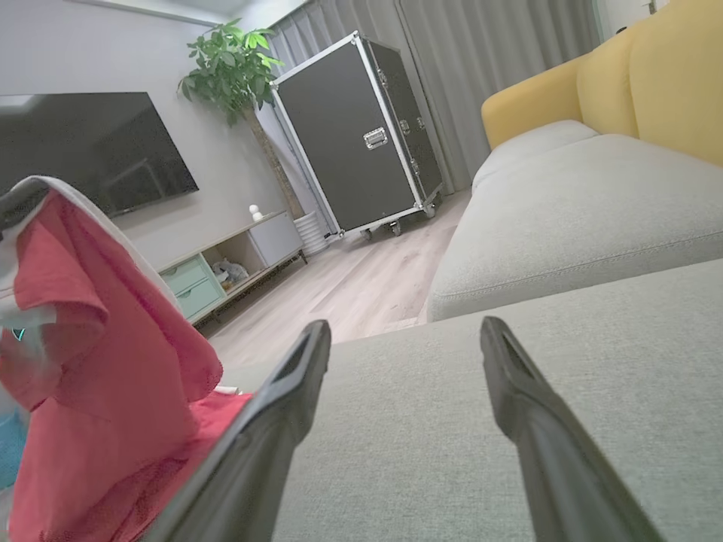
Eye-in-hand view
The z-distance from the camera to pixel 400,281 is 71.7 inches.
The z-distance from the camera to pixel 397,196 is 105.8 inches.
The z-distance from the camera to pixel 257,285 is 128.8 inches.
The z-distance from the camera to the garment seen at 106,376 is 10.7 inches.
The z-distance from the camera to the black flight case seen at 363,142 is 103.3 inches.
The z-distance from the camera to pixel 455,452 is 9.2 inches.
